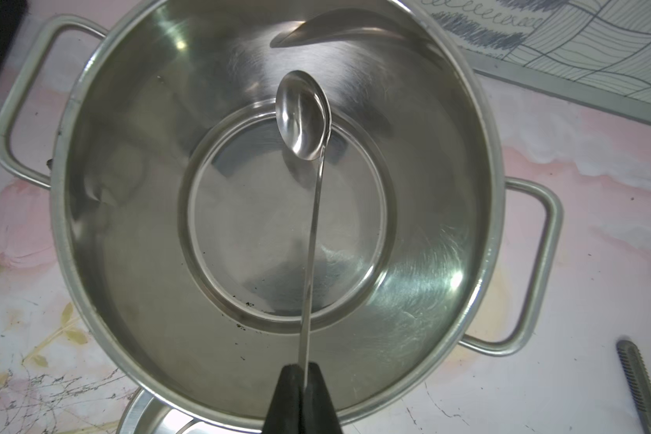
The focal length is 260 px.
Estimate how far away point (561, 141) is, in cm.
32.8
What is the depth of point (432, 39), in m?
0.159
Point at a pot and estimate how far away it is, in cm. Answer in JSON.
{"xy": [182, 195], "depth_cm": 31.0}
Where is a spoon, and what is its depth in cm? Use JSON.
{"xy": [302, 106], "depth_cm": 22.5}
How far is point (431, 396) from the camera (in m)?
0.309
